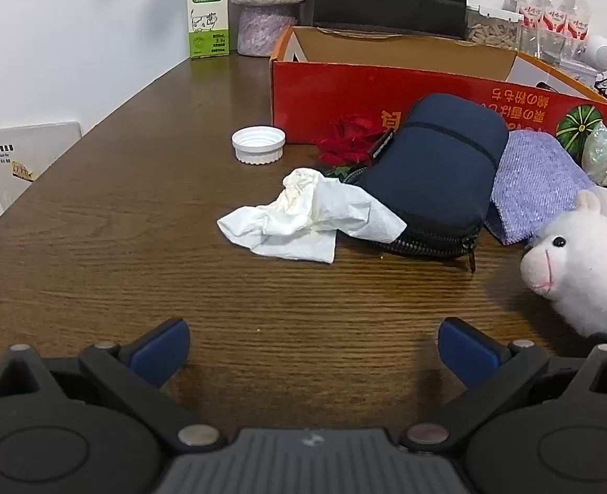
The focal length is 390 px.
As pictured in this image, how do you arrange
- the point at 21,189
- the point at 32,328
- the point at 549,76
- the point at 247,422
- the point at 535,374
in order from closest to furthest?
the point at 535,374
the point at 247,422
the point at 32,328
the point at 549,76
the point at 21,189

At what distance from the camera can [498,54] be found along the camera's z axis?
0.451 m

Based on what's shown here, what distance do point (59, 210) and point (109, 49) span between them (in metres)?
0.668

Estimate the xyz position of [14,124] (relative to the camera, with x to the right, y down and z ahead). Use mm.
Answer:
(-803, -322, 827)

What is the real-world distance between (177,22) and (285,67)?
1.860 ft

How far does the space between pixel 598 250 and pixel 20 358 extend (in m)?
0.211

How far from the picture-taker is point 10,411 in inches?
2.15

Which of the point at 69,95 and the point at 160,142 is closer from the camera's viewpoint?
the point at 160,142

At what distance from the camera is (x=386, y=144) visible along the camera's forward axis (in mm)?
220

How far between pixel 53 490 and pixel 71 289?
0.172 meters

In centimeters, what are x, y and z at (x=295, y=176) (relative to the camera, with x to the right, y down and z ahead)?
(-0.4, -4.1, 22.4)

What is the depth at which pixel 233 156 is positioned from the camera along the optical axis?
0.306 m

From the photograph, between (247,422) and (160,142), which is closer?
(247,422)

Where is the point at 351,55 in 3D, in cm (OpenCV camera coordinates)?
(6.2, -25.2, 47.1)

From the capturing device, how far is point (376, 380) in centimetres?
15.2

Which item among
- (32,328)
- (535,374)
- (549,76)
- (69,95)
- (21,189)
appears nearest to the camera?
(535,374)

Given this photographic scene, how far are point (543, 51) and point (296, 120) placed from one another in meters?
0.564

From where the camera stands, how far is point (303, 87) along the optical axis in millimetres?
286

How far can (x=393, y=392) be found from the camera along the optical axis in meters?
0.147

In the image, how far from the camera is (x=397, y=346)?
165mm

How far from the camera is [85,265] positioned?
20.2cm

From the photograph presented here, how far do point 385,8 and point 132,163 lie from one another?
1.596ft

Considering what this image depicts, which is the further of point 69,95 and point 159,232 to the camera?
point 69,95
